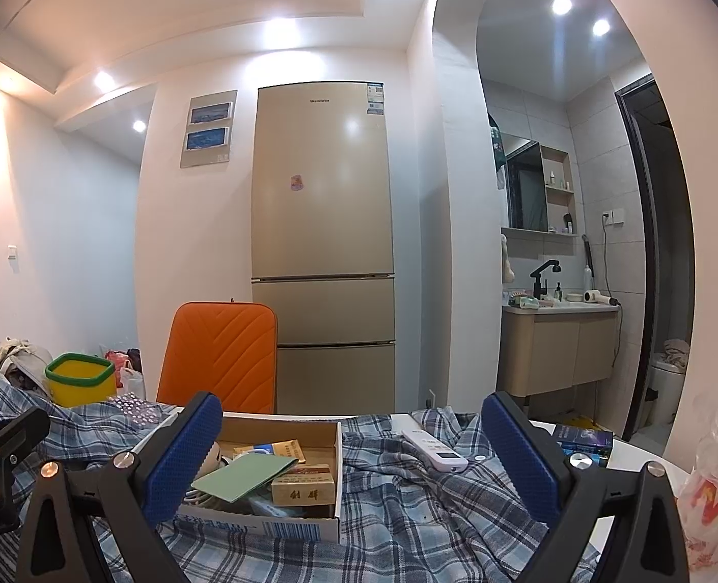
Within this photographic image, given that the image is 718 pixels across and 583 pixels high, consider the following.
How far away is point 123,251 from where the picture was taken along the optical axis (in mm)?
2710

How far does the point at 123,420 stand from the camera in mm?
348

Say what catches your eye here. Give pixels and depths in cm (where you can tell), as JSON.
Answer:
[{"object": "white remote", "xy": [434, 450], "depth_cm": 32.8}, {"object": "open cardboard box", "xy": [335, 463]}, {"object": "crumpled blue plaid shirt", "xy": [403, 529], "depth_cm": 22.3}]

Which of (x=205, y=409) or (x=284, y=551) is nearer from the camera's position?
(x=205, y=409)

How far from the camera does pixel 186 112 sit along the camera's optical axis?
1.523m

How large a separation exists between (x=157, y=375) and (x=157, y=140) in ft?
4.879

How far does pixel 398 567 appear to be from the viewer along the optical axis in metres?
0.176

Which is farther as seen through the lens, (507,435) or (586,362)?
(586,362)

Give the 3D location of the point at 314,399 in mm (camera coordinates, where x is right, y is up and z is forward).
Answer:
(-169, -410, 1134)

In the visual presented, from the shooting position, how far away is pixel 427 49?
122.5cm

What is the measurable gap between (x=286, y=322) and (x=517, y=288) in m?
1.339

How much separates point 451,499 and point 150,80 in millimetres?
2660

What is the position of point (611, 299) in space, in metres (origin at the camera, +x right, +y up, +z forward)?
(1.412, -0.027, 1.323)

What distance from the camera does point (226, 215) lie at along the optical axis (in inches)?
62.12

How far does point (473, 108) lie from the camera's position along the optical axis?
1207 mm

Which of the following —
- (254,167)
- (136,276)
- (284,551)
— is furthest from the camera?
(136,276)

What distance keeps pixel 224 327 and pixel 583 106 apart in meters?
2.519

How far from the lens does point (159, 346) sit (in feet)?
5.186
